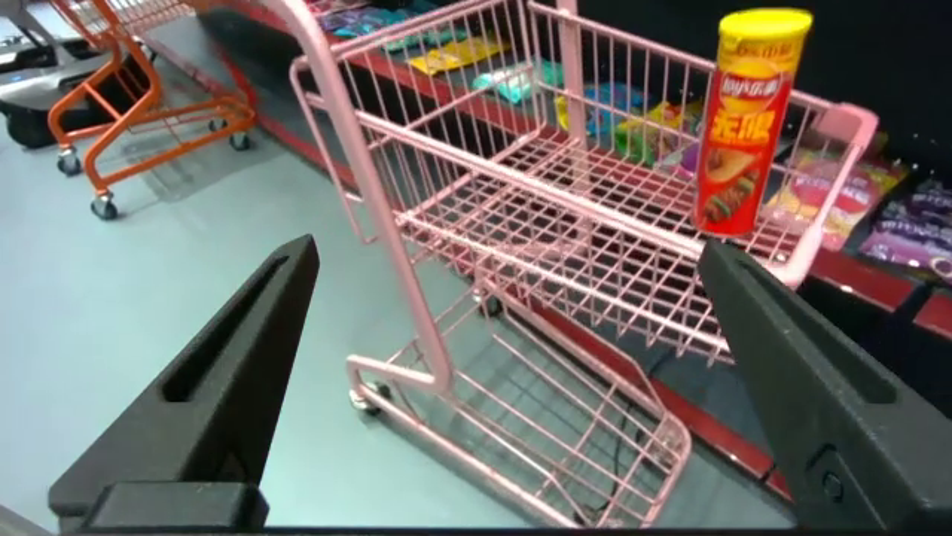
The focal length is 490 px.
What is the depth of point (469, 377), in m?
1.094
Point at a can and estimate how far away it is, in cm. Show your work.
Position in the image: (762, 32)
Endpoints: (707, 108), (780, 128)
Size in the image = √((780 - 707)² + (128 - 108)²) = 76 px
Real size ≈ 6.6 cm
Depth = focal length × real size / size in the image = 490 × 6.6 / 76 = 42.6 cm
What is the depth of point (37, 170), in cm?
189.1
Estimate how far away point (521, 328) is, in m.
1.143
